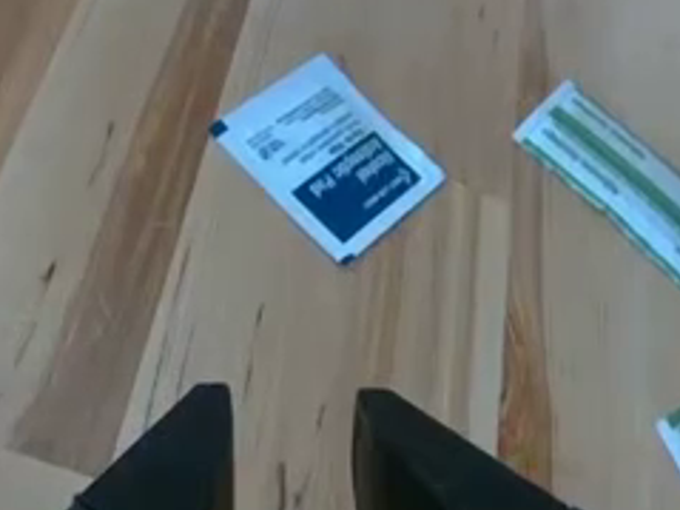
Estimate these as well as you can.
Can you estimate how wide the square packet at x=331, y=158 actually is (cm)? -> 5.1 cm
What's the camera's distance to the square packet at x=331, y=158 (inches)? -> Estimated at 9.7 in.
